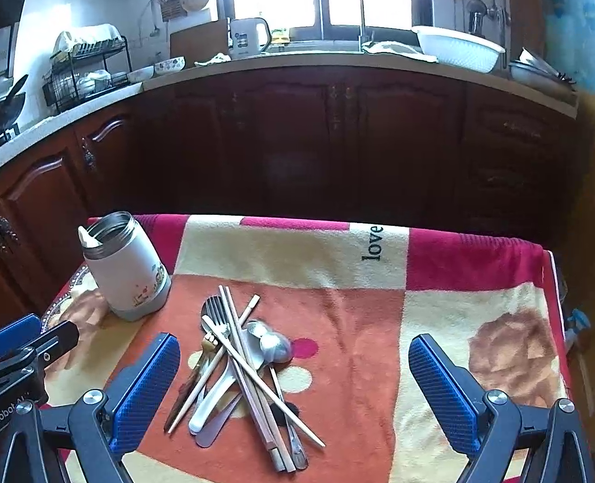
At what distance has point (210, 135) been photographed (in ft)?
3.415

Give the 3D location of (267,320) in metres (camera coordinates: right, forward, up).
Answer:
(-0.037, 0.343, -0.099)

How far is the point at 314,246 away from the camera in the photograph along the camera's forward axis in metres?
0.390

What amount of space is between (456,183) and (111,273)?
3.465 feet

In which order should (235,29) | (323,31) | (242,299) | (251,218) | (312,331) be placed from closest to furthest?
(312,331), (242,299), (251,218), (235,29), (323,31)

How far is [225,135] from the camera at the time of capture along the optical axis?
1030 mm

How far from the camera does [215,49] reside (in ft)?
4.080

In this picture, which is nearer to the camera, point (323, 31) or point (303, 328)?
point (303, 328)

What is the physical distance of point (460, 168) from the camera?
0.877m

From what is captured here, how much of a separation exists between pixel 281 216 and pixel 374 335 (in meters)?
0.954

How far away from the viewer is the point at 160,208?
1.243 meters

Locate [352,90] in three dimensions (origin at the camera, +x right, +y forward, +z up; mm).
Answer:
(181, 831, 497)

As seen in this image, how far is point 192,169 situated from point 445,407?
125.3cm

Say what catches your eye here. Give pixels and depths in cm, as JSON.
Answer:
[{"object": "jar", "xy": [129, 271], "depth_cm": 31.1}, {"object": "blanket-covered table", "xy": [357, 391], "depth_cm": 26.1}]

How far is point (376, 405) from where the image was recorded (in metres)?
0.246

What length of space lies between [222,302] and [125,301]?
0.136 meters

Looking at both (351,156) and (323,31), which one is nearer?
(351,156)

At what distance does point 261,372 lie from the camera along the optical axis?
0.284 meters
